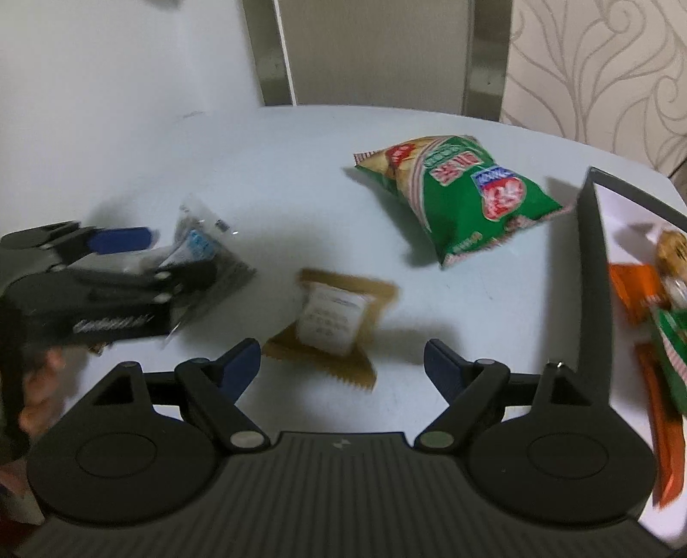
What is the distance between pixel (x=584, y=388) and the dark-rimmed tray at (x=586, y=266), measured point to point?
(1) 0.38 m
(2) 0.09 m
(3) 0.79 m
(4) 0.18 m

4

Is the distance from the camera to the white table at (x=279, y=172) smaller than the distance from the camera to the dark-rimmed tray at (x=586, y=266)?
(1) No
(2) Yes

1

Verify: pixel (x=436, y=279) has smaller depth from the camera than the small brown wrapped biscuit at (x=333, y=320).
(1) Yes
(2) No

2

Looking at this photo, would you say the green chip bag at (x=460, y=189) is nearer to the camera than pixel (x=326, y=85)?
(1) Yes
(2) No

1

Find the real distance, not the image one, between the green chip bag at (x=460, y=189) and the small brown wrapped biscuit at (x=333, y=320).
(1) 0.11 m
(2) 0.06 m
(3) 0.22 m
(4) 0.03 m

1

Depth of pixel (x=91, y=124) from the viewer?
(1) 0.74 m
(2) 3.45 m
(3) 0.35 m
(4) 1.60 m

3

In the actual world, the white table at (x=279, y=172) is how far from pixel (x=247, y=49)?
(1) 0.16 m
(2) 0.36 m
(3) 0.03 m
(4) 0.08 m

2

